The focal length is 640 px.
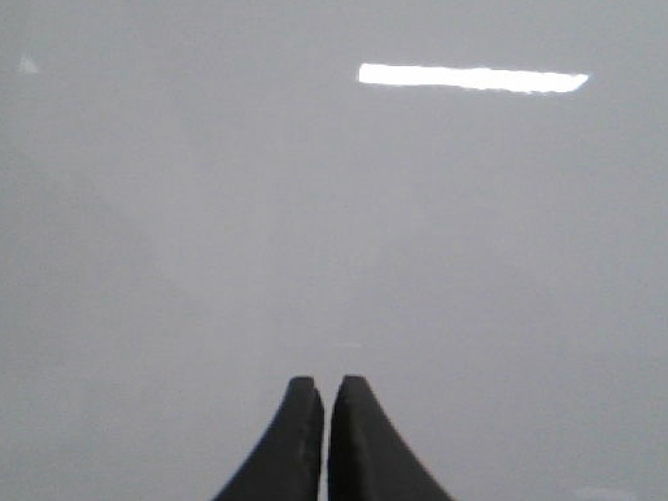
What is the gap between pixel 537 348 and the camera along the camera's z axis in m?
0.33

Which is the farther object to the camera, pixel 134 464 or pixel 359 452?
pixel 134 464

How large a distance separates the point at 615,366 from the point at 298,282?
16.5cm

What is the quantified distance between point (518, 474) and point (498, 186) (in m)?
0.14

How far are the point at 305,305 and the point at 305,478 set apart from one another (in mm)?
239

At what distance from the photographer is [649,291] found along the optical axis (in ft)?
1.10

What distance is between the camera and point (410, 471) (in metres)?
0.08

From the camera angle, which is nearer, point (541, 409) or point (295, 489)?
point (295, 489)

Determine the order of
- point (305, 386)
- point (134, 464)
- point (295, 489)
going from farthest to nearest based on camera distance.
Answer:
1. point (134, 464)
2. point (305, 386)
3. point (295, 489)

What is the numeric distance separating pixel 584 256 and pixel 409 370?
0.359 feet

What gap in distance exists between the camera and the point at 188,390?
1.007 ft

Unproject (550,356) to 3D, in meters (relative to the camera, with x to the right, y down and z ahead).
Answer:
(0.109, 0.053, 0.326)

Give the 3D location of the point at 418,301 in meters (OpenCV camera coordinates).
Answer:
(0.043, 0.026, 0.327)

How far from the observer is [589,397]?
32.3 centimetres

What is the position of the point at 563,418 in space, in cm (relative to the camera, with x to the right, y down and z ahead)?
(11.3, 8.3, 32.0)

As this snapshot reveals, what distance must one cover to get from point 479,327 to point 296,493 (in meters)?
0.26

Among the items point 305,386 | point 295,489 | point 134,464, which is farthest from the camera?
point 134,464

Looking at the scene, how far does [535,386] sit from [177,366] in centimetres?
17.6

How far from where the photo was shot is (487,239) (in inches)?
13.04

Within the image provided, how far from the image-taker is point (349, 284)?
0.32 meters

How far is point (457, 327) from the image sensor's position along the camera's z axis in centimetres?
32.7

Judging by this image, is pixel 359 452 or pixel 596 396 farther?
pixel 596 396

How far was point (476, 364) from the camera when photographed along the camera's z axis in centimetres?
32.4
